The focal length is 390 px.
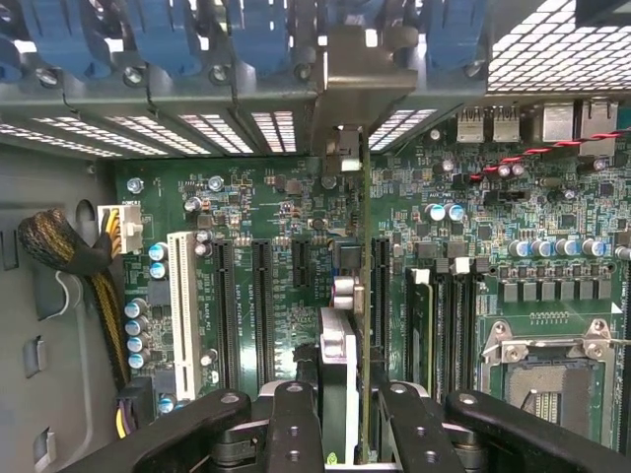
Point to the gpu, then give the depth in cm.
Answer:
(364,297), 13.2 cm

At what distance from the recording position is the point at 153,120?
0.371 feet

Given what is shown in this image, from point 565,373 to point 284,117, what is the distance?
0.209 metres

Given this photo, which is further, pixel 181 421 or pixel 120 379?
pixel 120 379

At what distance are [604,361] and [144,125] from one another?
0.257 meters

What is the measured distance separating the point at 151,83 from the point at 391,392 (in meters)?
0.101

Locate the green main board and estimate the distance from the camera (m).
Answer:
(246,198), 0.203 m

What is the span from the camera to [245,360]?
0.687ft

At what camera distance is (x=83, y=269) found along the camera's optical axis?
14.4 centimetres

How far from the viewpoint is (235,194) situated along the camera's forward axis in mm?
203

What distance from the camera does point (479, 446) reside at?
0.093 metres

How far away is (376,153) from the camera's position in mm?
199

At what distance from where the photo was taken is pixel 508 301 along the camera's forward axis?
0.205 m

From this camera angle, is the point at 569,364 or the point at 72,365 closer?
the point at 72,365

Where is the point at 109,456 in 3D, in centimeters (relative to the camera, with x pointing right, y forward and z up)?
(-4.0, 7.6, -4.2)

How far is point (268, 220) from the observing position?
0.670 ft

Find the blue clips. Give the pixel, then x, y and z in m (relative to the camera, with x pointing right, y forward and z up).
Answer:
(158, 38), at (-0.032, 0.079, 0.042)

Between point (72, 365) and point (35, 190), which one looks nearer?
point (35, 190)

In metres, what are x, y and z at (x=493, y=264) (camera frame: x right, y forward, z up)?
(0.097, 0.210, -0.013)

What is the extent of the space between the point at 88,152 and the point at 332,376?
0.136 m
